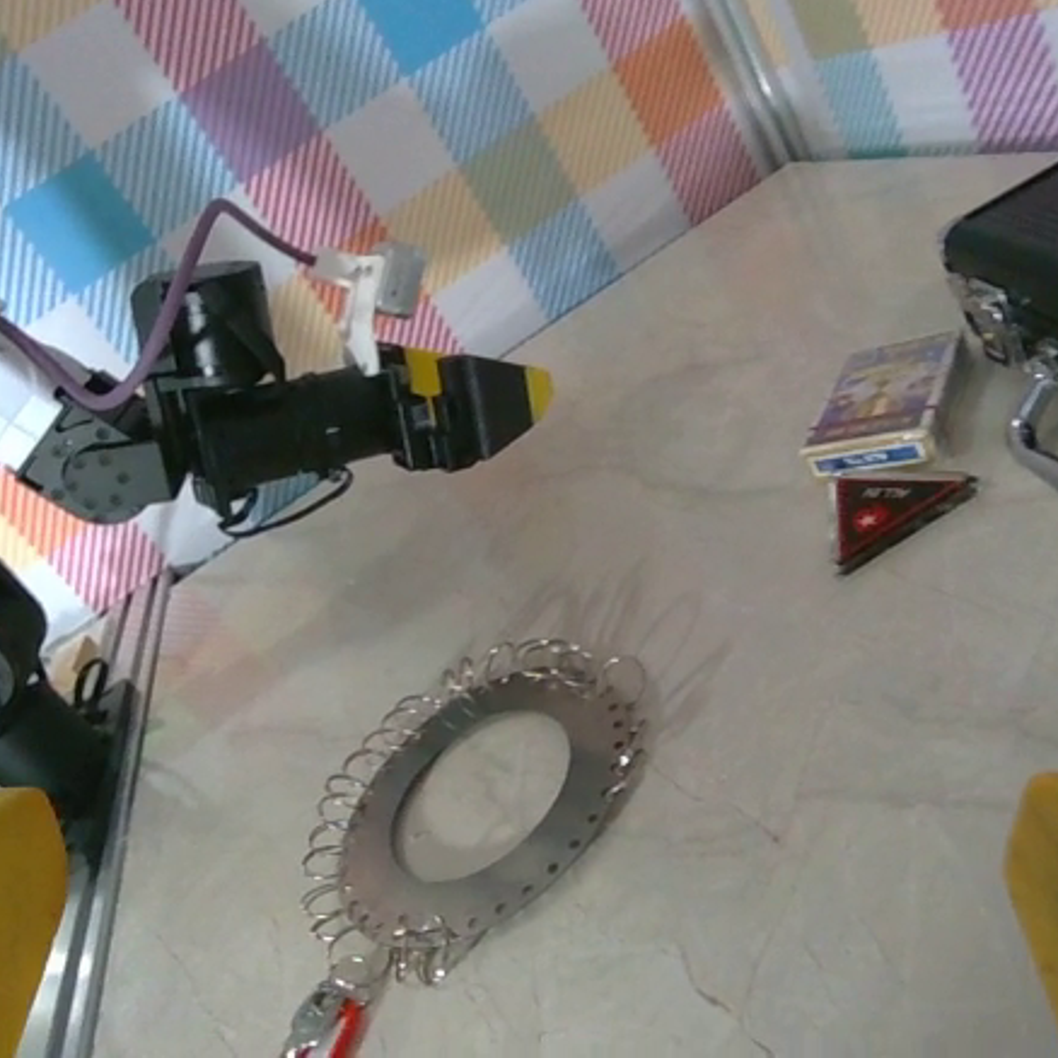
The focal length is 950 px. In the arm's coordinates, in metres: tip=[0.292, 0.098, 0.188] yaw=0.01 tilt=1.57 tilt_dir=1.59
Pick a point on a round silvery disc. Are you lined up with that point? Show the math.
Round silvery disc: at (387, 899)
Where the gripper would land if lowered vertically: below the image
Error right in the image ≈ -0.163 m
Error up in the image ≈ 0.189 m
Image right, in the arm's axes = (cos(yaw), sin(yaw)) = (cos(0.01), sin(0.01)) = (1.000, 0.010)
Image up, in the arm's axes = (-sin(yaw), cos(yaw)) = (-0.010, 1.000)
Move = error right · image right + error up · image up = -0.163 · (1.000, 0.010) + 0.189 · (-0.010, 1.000) = (-0.165, 0.187) m
New position = tip + move = (0.292, 0.098) + (-0.165, 0.187) = (0.127, 0.285) m
Distance to move = √((-0.165)² + 0.187²) = 0.249 m
Lined up (within 0.02 m)? 0.249 ≥ 0.02, so no
